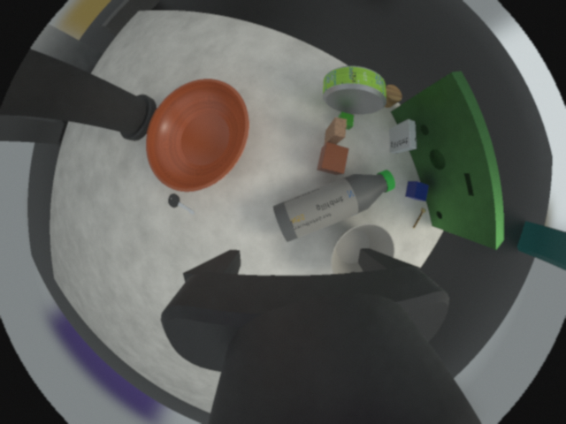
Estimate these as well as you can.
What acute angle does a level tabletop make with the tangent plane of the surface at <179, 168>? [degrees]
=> 41°.
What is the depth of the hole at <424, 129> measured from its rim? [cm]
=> 0.8 cm.
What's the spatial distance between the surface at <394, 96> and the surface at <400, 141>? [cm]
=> 7.4 cm.
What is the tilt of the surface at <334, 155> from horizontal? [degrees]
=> 0°.
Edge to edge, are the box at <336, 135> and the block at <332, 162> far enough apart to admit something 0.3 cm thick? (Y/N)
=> Y.
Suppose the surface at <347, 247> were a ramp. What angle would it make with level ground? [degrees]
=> 0°.
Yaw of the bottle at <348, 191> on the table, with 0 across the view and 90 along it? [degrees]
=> 22°.
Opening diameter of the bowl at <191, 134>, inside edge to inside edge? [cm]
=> 15.3 cm.
